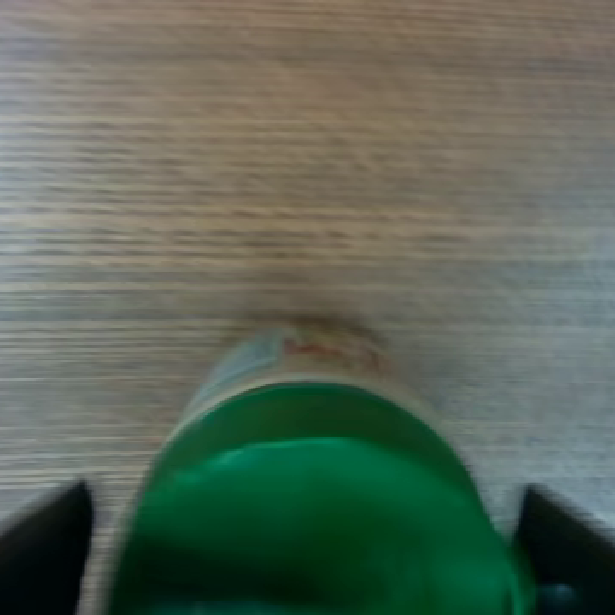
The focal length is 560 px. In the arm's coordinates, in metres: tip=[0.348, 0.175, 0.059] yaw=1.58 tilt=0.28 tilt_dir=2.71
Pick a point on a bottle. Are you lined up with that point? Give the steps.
Bottle: pixel (311, 513)
Going straight down, the gripper lands at: (302, 510)
Gap right in the image ≈ 0.000 m
Gap up in the image ≈ 0.008 m
Image right, in the arm's axes = (cos(yaw), sin(yaw)) = (cos(1.58), sin(1.58)) = (-0.009, 1.000)
Image up, in the arm's axes = (-sin(yaw), cos(yaw)) = (-1.000, -0.009)
Move = gap right × image right + gap up × image up = 0.000 × (-0.009, 1.000) + 0.008 × (-1.000, -0.009) = (-0.008, 0.000) m
New position = tip + move = (0.348, 0.175) + (-0.008, 0.000) = (0.340, 0.175) m
Length of the move = √((-0.008)² + 0.000²) = 0.008 m
Lined up (within 0.02 m)? 0.008 < 0.02, so yes
